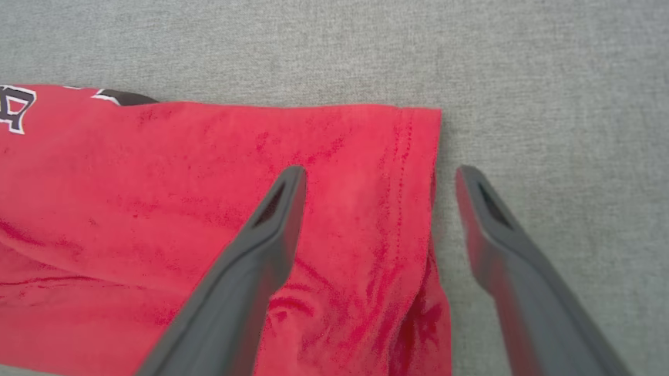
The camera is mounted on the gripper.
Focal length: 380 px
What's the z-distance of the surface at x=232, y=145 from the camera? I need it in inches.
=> Relative to the camera, the surface at x=232, y=145 sits at a depth of 7.1in.
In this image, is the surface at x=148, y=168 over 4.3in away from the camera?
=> Yep
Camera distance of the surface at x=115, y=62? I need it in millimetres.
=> The camera is separated from the surface at x=115, y=62 by 225mm.
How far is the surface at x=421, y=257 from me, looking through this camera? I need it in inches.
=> Looking through the camera, the surface at x=421, y=257 is about 5.9in away.
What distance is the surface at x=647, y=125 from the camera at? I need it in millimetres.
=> The surface at x=647, y=125 is at a depth of 139mm.
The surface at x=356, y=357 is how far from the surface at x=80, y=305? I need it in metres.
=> Straight-line distance, the surface at x=80, y=305 to the surface at x=356, y=357: 0.147m.
